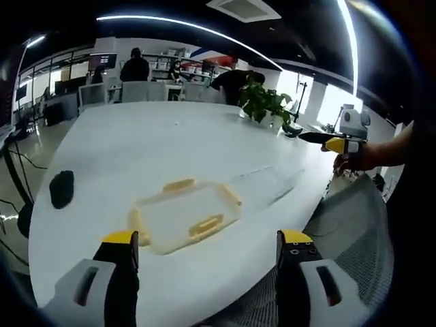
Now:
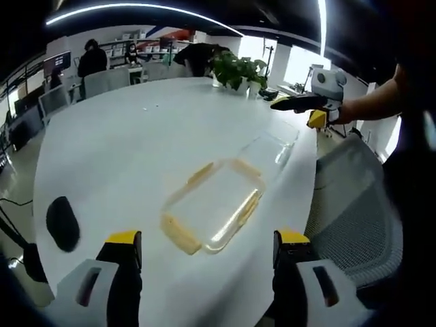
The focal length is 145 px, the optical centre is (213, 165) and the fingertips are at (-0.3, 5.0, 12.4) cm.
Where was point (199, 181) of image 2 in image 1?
[176, 194]
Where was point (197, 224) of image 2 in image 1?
[157, 225]
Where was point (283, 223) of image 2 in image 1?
[243, 252]
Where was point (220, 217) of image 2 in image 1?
[178, 227]
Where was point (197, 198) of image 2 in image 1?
[167, 206]
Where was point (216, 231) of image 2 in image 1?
[168, 237]
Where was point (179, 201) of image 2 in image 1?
[152, 204]
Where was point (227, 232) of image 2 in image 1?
[177, 242]
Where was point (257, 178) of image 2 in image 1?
[236, 205]
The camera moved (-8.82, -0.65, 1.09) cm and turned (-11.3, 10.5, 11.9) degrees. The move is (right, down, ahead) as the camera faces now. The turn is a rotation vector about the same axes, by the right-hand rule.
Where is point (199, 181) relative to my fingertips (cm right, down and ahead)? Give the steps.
Match in image 1: (176, 194)
Lens distortion: small
Corrected for the turn = (176, 194) rotated by (11.3, -10.5, -11.9) degrees = (152, 176)
Shift in x = 152 − 199 = -47 px
Pixels from centre = 152 − 213 = -61 px
Depth = (focal length × move right − pixels from centre × move ahead) ÷ shift = (145 × (-8.82) − (-61) × 1.09) ÷ (-47) = (-1278.9 − (-66.49)) ÷ (-47) = -1212.41 ÷ (-47) = 25.8 cm
Right of the camera = (x − centre x) × depth ÷ focal length = (199 − 213) × 25.8 ÷ 145 = -2.5 cm
Down from the camera = (y − centre y) × depth ÷ focal length = (181 − 165) × 25.8 ÷ 145 = 2.8 cm
From the fingertips = (right, down, depth) − fingertips = (-2.5, 2.8, 25.8) − (-0.3, 5.0, 12.4) = (-2.2, -2.2, 13.4) cm
Between the fingers? no
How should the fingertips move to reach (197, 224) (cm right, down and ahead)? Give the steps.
Match in image 1: (157, 225)
Lens distortion: too large to triangulate
Estimated depth ≈ 19.6 cm
Right of the camera ≈ -2.3 cm
Down from the camera ≈ 8.4 cm
From the fingertips = (right, down, depth) − fingertips = (-2.3, 8.4, 19.6) − (-0.3, 5.0, 12.4) = (-2.0, 3.4, 7.2) cm
Between the fingers? no
